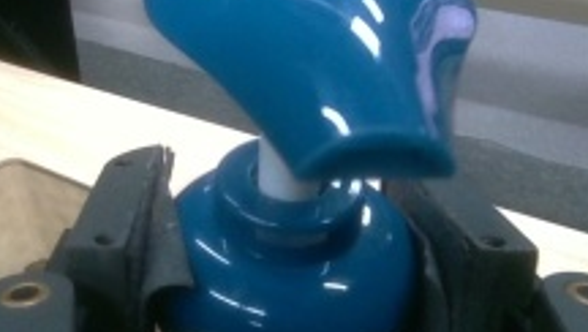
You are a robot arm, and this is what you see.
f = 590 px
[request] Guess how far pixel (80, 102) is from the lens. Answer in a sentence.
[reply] From where the picture was taken, pixel (80, 102) is about 0.48 m away.
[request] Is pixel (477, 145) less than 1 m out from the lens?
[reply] Nope.
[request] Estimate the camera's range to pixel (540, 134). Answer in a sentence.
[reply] The photo places pixel (540, 134) at a depth of 1.69 m.
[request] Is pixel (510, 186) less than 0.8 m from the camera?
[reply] Nope.
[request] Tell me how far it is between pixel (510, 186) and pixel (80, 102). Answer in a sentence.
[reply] From pixel (510, 186) to pixel (80, 102) it is 1.25 m.
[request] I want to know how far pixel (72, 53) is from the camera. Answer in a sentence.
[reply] The estimated depth of pixel (72, 53) from the camera is 1.45 m.
